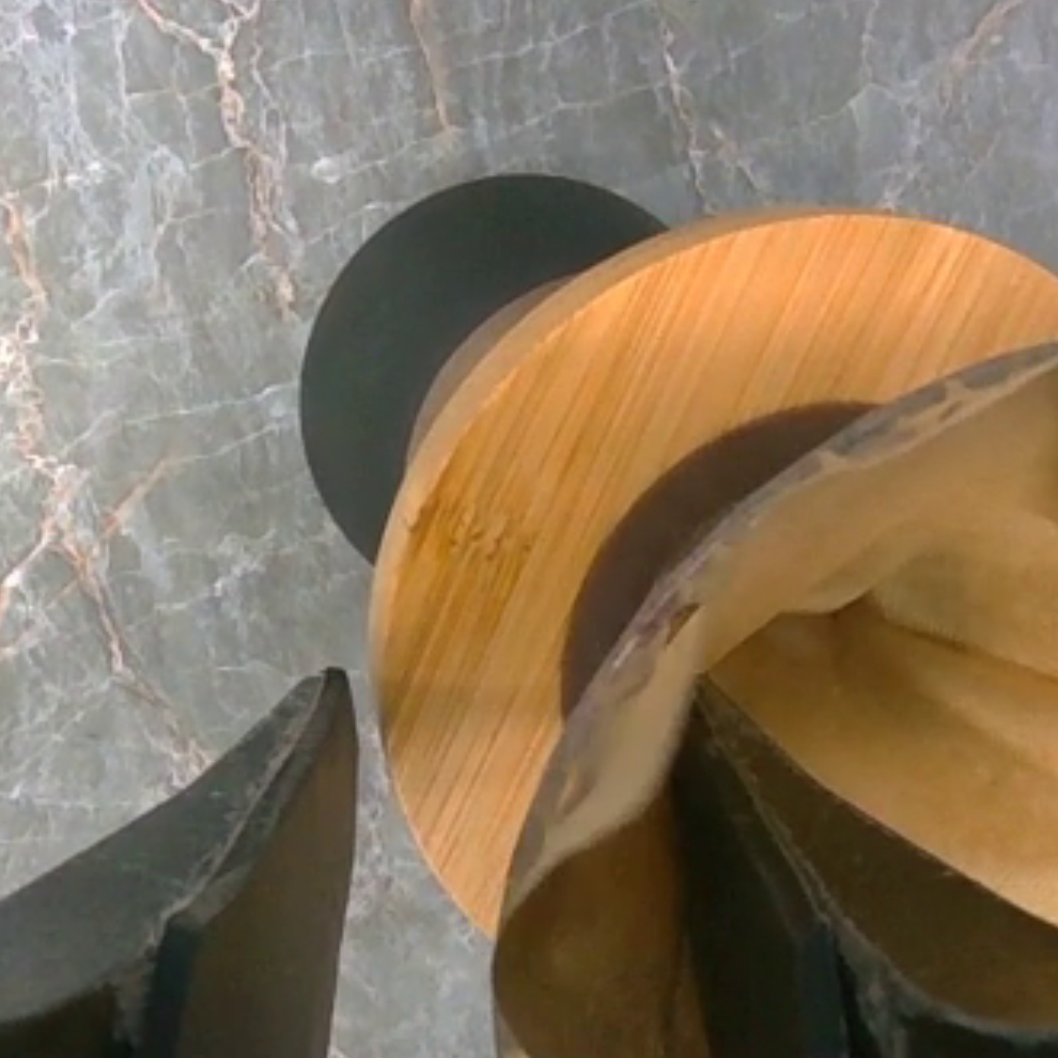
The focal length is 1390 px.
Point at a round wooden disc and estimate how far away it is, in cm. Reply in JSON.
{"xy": [777, 319], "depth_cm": 14.7}
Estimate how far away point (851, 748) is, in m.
0.15
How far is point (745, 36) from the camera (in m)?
0.28
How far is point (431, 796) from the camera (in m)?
0.15
